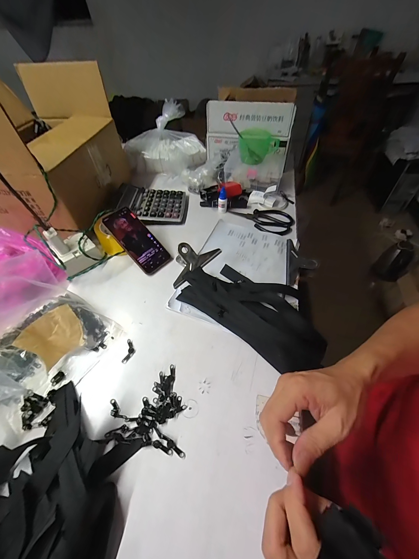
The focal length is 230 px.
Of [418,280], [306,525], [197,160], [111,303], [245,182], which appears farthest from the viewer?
[418,280]

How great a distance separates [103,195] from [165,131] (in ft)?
1.22

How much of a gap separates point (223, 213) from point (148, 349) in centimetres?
43.0

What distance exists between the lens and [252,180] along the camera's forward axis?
2.370ft

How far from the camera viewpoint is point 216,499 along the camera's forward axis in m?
0.28

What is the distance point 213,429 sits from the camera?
0.33 meters

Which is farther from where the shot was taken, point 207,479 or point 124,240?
point 124,240

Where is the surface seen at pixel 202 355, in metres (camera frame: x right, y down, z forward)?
(-0.012, 0.133, 0.407)

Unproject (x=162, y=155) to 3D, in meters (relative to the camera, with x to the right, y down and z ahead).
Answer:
(-0.157, -0.417, 0.781)

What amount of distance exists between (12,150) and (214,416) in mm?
579

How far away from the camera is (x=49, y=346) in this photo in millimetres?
394

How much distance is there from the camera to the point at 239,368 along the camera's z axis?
38.3 centimetres

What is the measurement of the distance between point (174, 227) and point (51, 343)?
0.39 metres

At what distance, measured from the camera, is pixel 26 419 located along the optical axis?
348 millimetres

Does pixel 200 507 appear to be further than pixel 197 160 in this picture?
No

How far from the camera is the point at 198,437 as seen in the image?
0.33m

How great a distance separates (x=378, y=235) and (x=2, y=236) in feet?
7.17

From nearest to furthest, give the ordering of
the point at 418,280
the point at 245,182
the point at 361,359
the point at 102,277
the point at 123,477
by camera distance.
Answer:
1. the point at 361,359
2. the point at 123,477
3. the point at 102,277
4. the point at 245,182
5. the point at 418,280

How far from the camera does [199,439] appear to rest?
0.33 m

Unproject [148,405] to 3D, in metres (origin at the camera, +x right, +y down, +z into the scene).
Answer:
(-0.094, 0.193, 0.354)

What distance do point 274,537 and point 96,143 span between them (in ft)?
2.60

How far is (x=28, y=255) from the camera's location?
0.48 m

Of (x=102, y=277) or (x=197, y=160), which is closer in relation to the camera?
(x=102, y=277)
